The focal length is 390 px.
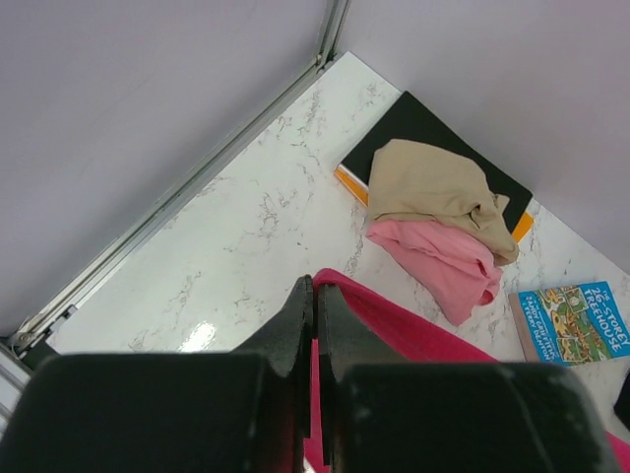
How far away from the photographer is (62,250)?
1.648 feet

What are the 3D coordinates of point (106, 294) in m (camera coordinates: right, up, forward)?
(-0.299, -0.079, 0.535)

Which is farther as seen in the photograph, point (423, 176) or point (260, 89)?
point (260, 89)

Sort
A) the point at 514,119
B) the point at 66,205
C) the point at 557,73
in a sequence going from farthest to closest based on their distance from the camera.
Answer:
the point at 514,119, the point at 557,73, the point at 66,205

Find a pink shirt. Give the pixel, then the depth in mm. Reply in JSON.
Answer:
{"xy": [442, 261], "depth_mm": 597}

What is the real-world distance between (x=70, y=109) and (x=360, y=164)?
0.416m

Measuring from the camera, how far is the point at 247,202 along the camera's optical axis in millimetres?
618

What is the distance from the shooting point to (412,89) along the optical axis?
0.726 metres

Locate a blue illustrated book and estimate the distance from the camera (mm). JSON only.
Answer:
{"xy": [576, 320], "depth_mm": 653}

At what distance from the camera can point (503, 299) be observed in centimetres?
66.4

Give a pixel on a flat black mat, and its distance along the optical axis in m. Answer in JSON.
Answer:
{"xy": [413, 124], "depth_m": 0.716}

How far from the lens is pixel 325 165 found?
2.192 ft

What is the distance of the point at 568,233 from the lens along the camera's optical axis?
0.737 m

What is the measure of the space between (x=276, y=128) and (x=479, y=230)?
375 millimetres

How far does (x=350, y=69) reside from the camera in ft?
2.436

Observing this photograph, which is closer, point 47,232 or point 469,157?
point 47,232

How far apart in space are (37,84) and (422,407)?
39.3 centimetres

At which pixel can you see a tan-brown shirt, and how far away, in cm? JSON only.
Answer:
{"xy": [433, 188], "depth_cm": 59.0}

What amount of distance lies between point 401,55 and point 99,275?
615 millimetres

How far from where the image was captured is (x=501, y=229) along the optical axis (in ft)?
2.067

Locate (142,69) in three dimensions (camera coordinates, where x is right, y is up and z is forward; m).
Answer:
(-0.187, 0.176, 0.400)
